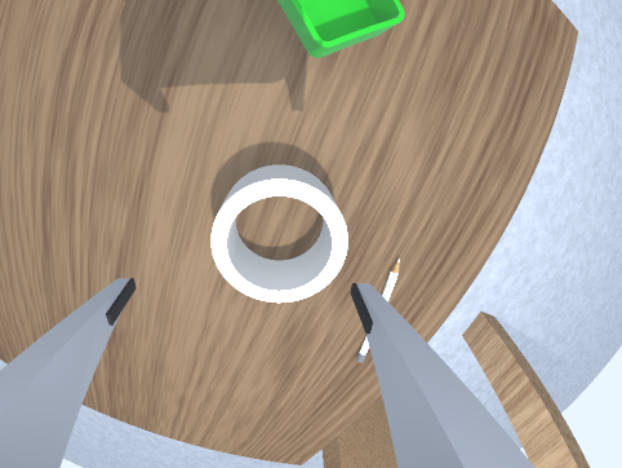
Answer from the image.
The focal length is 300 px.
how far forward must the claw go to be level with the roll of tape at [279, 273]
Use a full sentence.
In the gripper's forward direction, the gap from the tips to the roll of tape measures 129 mm.
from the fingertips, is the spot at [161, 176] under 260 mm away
Yes.
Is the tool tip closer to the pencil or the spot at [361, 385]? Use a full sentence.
Considering the pencil and the spot at [361, 385], the one nearest the gripper tips turns out to be the pencil.
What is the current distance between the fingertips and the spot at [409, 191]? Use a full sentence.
The distance separating the spot at [409, 191] from the fingertips is 199 mm.
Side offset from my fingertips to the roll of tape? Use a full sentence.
Measured left/right from the fingertips, the roll of tape sits 19 mm to the right.
